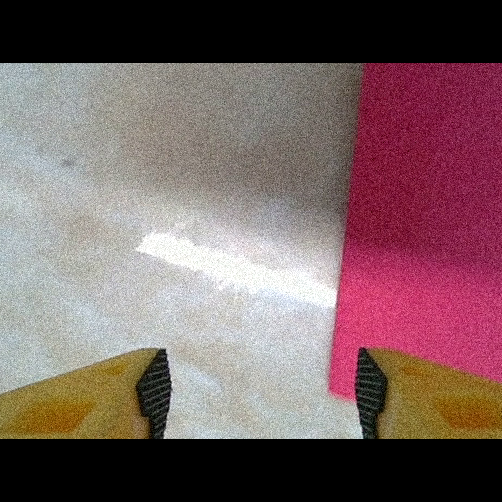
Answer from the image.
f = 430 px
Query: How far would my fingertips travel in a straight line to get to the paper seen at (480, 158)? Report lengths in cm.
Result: 8 centimetres.
